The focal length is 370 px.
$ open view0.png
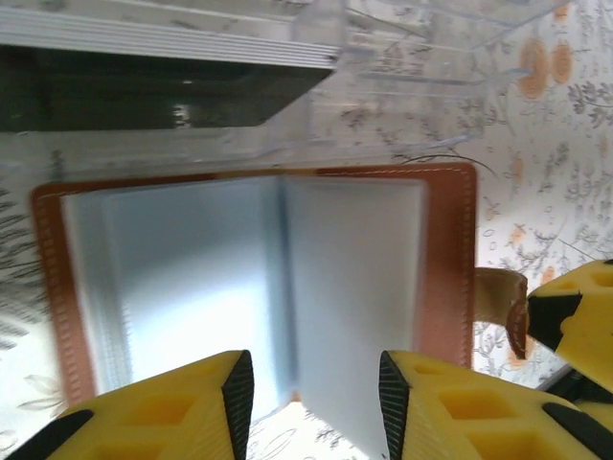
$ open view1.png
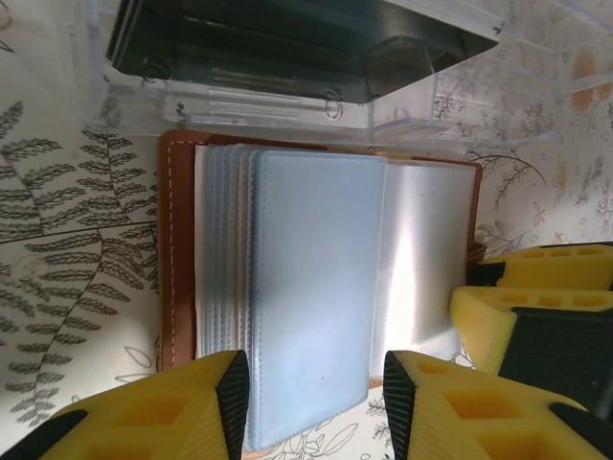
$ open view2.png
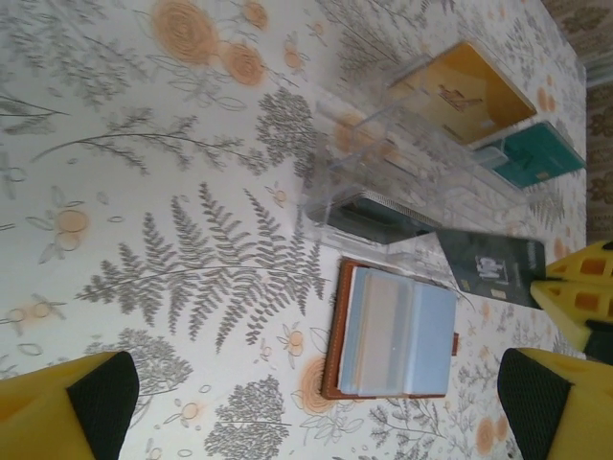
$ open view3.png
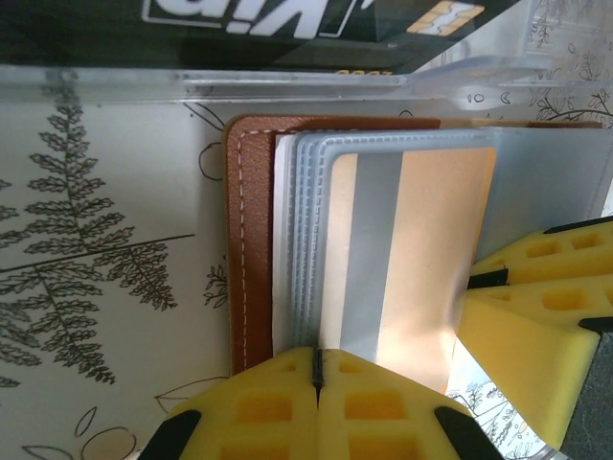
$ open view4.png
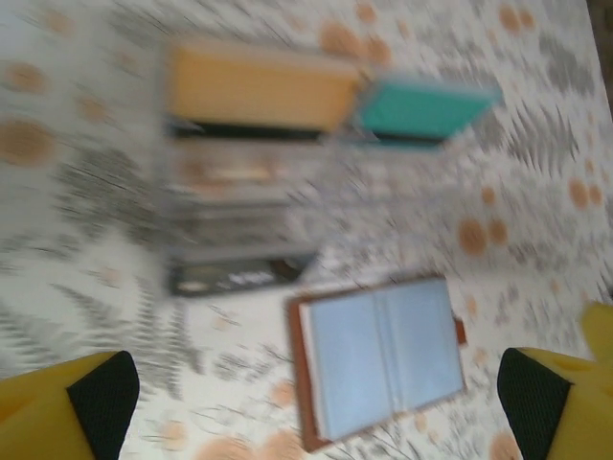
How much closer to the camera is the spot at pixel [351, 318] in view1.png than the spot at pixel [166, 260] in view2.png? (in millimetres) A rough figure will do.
73 millimetres
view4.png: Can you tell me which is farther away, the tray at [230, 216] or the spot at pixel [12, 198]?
the tray at [230, 216]
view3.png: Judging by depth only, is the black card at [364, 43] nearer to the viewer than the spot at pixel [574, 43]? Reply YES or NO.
YES
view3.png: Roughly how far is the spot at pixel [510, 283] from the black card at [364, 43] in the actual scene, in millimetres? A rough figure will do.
around 88 millimetres
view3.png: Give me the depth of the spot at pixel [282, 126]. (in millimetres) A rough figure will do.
around 75 millimetres
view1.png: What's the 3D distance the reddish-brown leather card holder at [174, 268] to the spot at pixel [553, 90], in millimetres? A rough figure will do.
around 249 millimetres
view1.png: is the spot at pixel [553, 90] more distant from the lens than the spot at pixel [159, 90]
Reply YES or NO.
YES
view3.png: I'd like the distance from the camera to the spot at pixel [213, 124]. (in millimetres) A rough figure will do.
around 74 millimetres
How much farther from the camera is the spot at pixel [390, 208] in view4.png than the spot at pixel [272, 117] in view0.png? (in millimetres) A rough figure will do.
175 millimetres
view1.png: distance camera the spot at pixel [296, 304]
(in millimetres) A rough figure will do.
around 119 millimetres
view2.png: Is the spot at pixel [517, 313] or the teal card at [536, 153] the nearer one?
the teal card at [536, 153]
